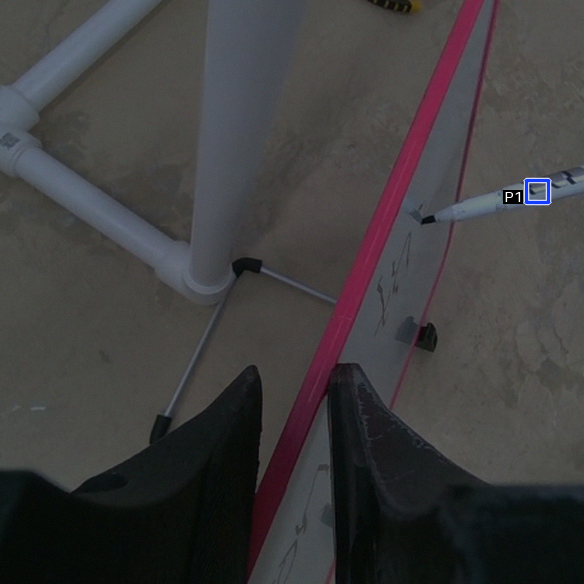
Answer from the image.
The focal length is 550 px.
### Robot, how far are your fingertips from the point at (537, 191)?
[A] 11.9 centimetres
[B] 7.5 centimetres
[A] 11.9 centimetres

